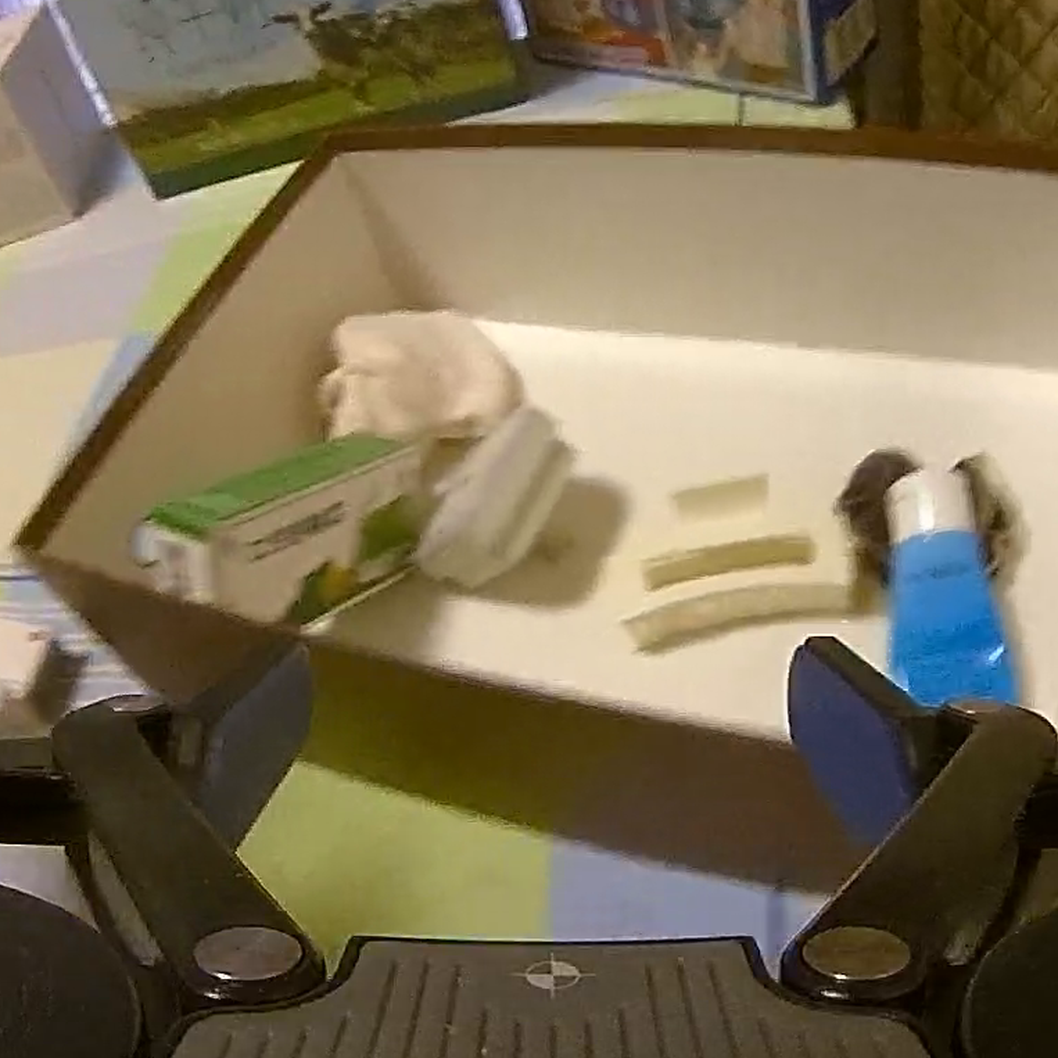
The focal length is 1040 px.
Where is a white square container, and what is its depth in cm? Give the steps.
Location: (508, 492)
Edges: (431, 577), (559, 430)
Apparent size = √((559 - 431)² + (577 - 430)²) = 195 px
Real size ≈ 7.6 cm
Distance = focal length · real size / apparent size = 1040 · 7.6 / 195 = 40.5 cm
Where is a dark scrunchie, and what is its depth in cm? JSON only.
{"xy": [863, 506], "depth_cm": 36.6}
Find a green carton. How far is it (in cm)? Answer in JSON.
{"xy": [291, 534], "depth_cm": 35.3}
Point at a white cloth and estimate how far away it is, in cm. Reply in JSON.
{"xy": [423, 368], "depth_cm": 44.8}
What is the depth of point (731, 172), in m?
0.407
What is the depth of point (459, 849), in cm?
34.0
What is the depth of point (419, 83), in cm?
65.5
